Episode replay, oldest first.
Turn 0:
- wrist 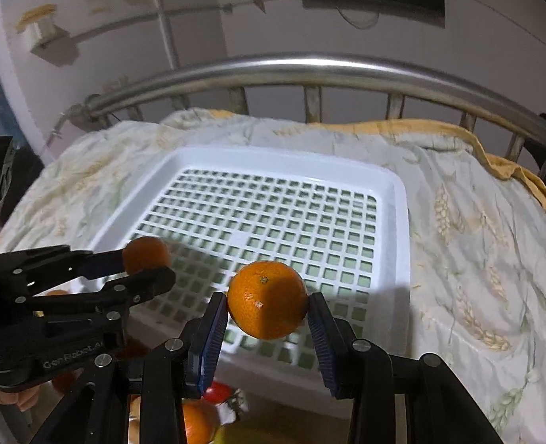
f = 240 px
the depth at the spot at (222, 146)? 32.9cm
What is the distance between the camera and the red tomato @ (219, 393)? 13.9cm
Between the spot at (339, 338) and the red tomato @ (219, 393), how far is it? 11.7cm
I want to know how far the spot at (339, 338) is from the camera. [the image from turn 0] 7.8cm
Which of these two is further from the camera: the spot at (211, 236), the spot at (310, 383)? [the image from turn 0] the spot at (211, 236)
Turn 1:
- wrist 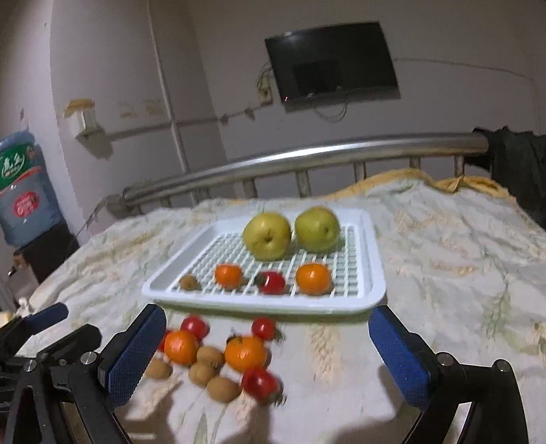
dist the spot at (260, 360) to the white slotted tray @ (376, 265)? 16.2cm
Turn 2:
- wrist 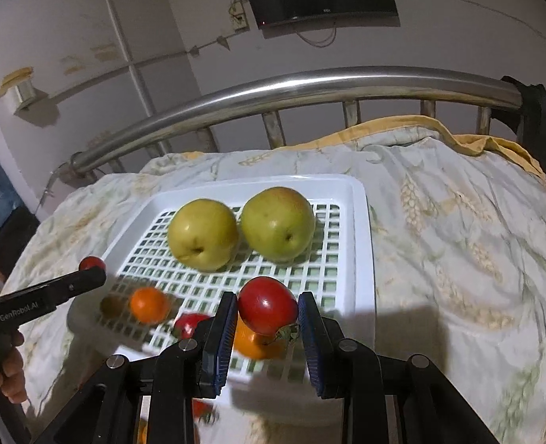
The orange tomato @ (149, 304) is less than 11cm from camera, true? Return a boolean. false
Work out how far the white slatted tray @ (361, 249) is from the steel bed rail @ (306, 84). 28.8cm
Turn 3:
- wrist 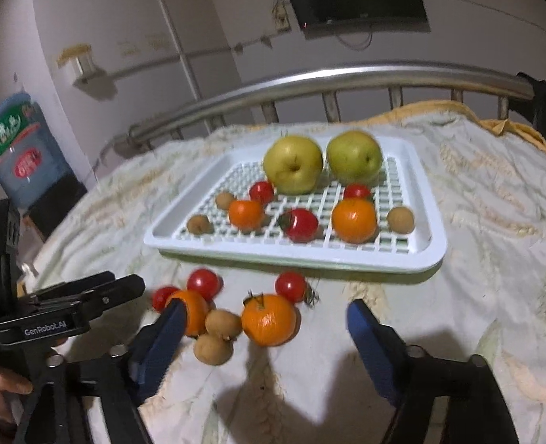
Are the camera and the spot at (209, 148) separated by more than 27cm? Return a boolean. true
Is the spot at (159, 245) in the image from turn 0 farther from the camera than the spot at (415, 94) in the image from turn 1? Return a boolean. false
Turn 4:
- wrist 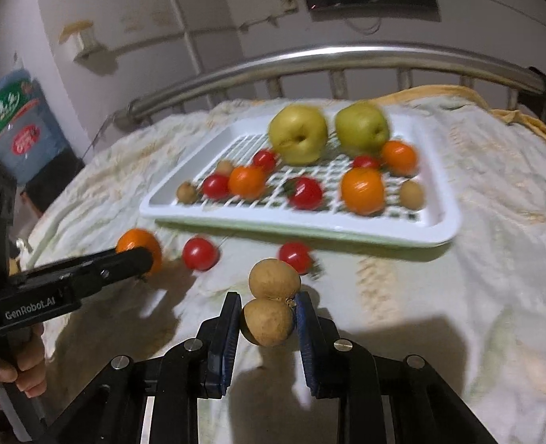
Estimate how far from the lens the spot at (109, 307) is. 18.8cm
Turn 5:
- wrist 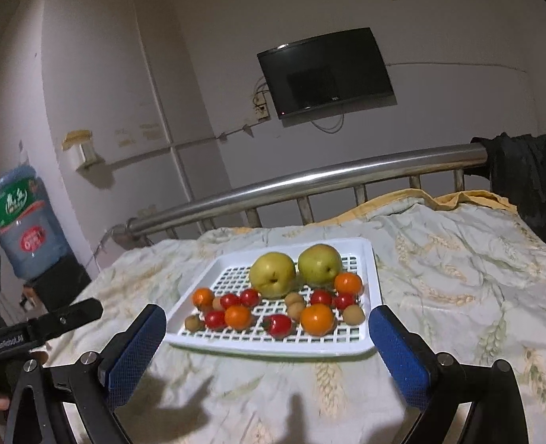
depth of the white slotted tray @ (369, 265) 34.1cm
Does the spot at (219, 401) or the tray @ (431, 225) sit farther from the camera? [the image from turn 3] the tray @ (431, 225)
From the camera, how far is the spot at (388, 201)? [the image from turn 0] 24.8cm
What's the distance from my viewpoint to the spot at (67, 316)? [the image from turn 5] 11.9cm
